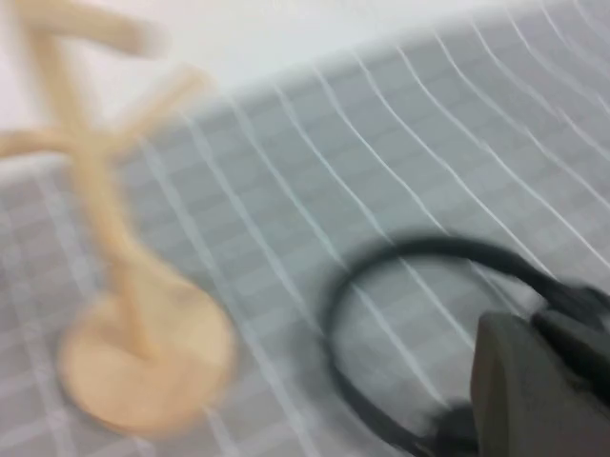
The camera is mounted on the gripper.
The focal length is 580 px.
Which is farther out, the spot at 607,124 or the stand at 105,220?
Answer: the spot at 607,124
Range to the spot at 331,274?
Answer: 18.7 in
